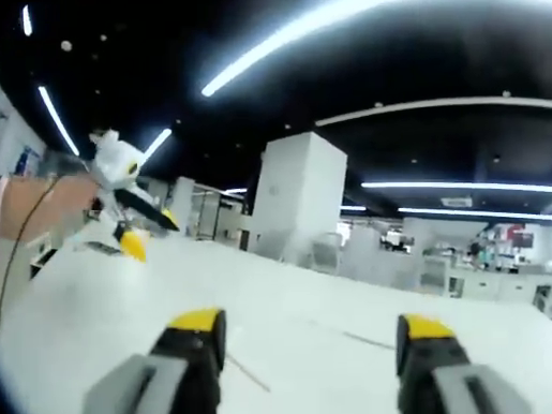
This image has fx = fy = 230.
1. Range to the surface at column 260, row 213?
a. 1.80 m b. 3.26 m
b.
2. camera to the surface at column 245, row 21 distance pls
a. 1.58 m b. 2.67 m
a.
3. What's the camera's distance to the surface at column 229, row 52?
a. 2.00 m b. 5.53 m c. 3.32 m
a.
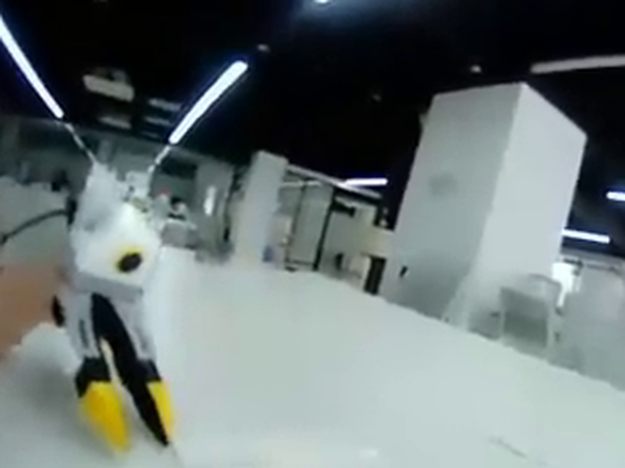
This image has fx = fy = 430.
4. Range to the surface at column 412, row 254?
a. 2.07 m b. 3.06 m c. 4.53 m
b.
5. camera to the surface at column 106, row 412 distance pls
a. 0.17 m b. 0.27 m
b.
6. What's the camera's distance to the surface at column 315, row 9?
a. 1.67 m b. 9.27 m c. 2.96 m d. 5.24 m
c.
